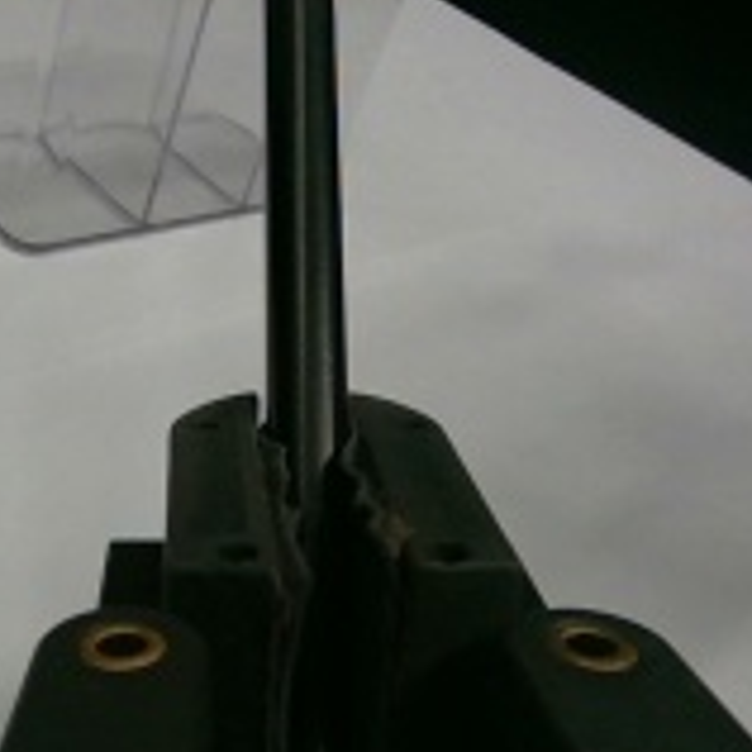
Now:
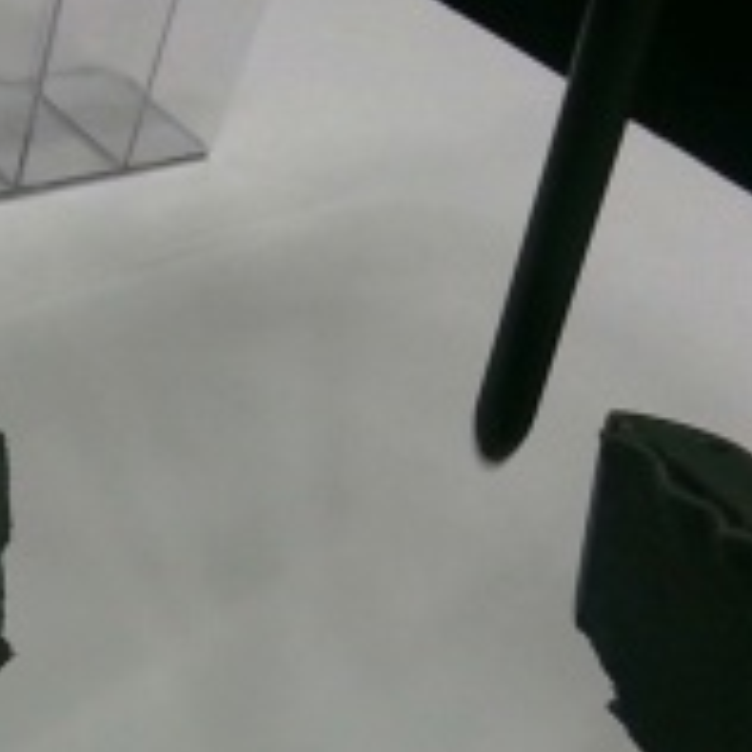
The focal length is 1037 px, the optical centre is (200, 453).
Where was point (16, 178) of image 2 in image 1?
[143, 216]
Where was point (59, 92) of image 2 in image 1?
[183, 137]
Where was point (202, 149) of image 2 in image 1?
hidden
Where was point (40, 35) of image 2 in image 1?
[171, 83]
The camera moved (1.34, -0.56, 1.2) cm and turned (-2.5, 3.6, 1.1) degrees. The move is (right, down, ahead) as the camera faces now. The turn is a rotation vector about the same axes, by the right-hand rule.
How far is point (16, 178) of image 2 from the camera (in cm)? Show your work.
In image 1: (143, 216)
Lens distortion: small
Without the rotation = (143, 216) rotated by (2.5, -3.6, -1.1) degrees = (71, 168)
Shift in x = 71 - 16 = 55 px
Pixels from centre = 71 - 200 = -129 px
Depth = (focal length × move right - pixels from centre × move ahead) / shift = (1037 × 1.34 - (-129) × 1.2) / 55 = (1389.58 - (-154.8)) / 55 = 1544.38 / 55 = 28.1 cm
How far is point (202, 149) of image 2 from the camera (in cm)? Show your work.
In image 1: hidden, so can't triangulate
Depth by eye ≈ 34.0 cm
